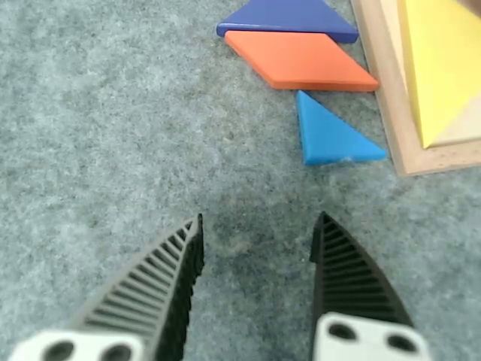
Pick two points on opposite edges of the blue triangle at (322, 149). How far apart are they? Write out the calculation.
Real size ≈ 2.3 cm
Edges: (312, 165), (343, 121)
Size in the image = sqrt((343 - 312)^2 + (165 - 121)^2) = 54 px
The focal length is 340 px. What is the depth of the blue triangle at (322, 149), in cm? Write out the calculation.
Depth = focal length * real size / size in the image = 340 * 2.3 / 54 = 14.5 cm
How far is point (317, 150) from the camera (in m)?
0.14
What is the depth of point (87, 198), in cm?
15.3
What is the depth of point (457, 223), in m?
0.15
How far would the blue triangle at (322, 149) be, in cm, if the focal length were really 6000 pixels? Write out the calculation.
Depth = focal length * real size / size in the image = 6000 * 2.3 / 54 = 255.6 cm
